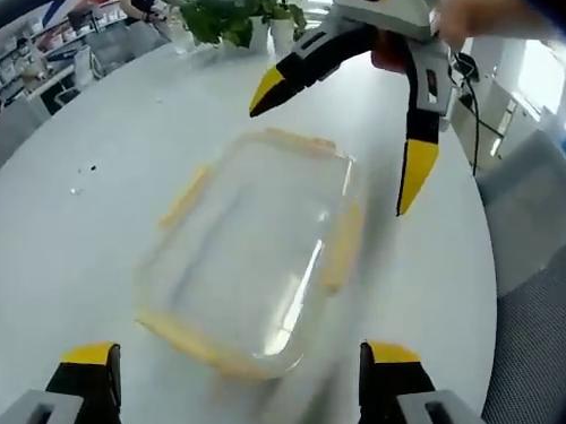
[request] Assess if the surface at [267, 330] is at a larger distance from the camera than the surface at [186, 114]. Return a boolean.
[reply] false
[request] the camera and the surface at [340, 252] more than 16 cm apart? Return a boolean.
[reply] true
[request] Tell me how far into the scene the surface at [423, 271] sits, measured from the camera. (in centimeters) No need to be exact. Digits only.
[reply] 20
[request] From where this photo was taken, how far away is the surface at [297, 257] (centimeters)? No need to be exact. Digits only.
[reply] 21
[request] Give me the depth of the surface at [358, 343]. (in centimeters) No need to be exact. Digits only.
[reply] 16
